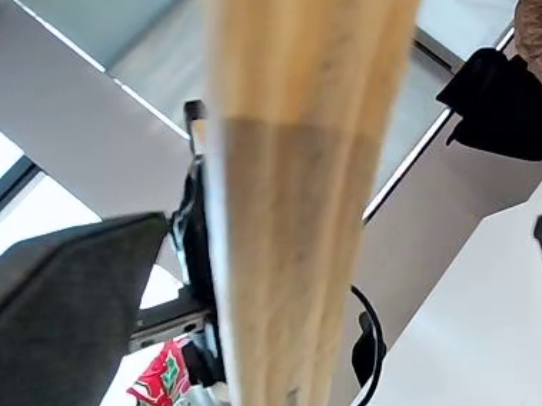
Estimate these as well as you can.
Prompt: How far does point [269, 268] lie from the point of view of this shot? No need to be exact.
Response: around 10 centimeters

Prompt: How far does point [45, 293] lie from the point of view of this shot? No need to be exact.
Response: around 7 centimeters

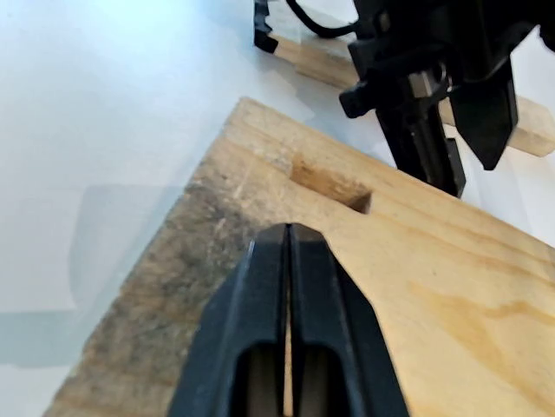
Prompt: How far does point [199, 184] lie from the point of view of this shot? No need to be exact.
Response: around 10 centimeters

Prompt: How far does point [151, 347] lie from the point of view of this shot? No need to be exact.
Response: around 7 centimeters

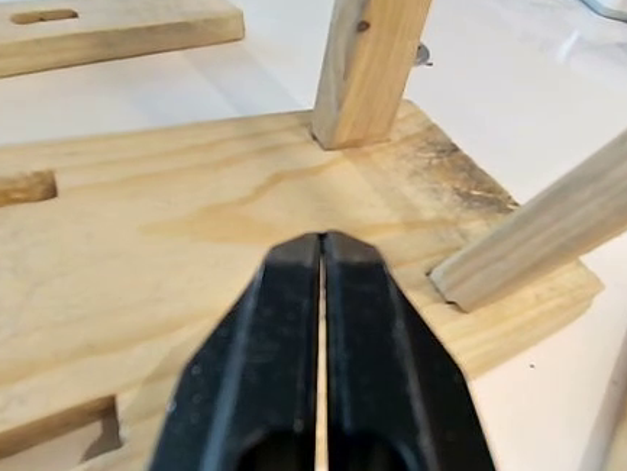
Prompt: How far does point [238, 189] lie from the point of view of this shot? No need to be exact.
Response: around 17 centimeters

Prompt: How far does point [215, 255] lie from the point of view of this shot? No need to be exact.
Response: around 14 centimeters

